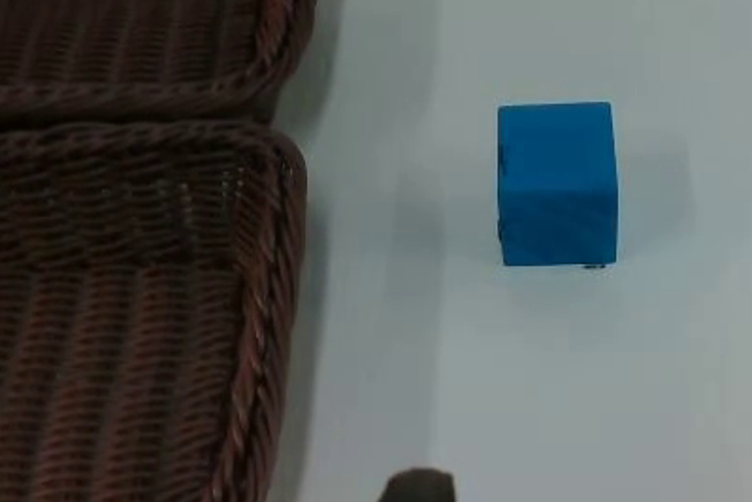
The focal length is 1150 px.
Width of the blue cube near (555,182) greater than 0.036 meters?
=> yes
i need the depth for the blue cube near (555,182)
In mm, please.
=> That's 453 millimeters.
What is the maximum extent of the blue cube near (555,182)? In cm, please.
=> Roughly 6.7 centimeters.
